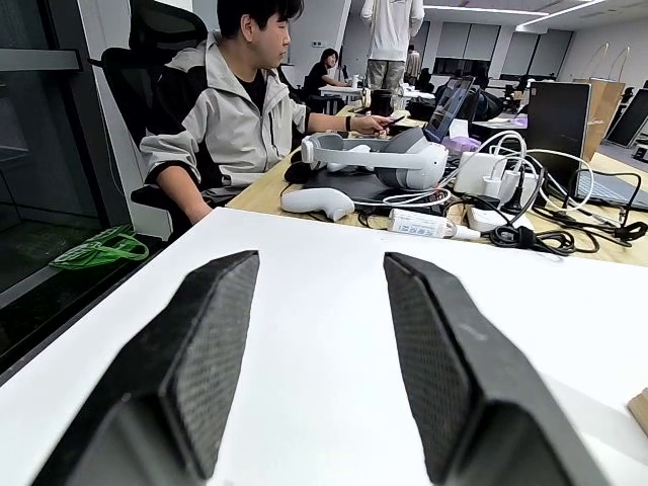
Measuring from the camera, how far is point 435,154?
0.55 metres

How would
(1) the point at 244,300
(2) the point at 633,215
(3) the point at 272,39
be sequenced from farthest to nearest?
(3) the point at 272,39
(2) the point at 633,215
(1) the point at 244,300

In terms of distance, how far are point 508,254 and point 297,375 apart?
359mm

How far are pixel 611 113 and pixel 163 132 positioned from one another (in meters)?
1.44

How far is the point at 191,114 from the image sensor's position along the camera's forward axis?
849mm

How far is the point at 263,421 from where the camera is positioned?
22.0 cm

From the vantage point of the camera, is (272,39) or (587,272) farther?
(272,39)

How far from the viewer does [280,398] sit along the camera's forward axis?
0.776 feet

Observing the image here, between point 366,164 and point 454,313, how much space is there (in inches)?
20.96

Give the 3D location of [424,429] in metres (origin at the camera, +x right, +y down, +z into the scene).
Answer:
(0.022, 0.039, 0.067)

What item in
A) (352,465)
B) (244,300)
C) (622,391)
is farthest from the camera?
(622,391)

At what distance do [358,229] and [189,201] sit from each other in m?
0.50

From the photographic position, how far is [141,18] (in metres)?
0.87

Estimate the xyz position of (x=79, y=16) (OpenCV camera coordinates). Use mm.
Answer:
(-921, -889, 1130)

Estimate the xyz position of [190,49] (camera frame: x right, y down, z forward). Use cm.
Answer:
(-36.9, -56.6, 85.7)

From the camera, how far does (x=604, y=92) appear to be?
1.02m

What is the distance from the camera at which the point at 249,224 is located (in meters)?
0.49

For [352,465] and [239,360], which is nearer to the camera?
[239,360]

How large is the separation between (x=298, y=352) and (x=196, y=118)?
0.81 m

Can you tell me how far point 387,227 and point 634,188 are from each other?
0.70m

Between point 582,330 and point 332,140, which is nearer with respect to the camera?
point 582,330

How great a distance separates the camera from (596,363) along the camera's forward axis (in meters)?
0.28

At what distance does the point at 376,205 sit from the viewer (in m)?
0.54
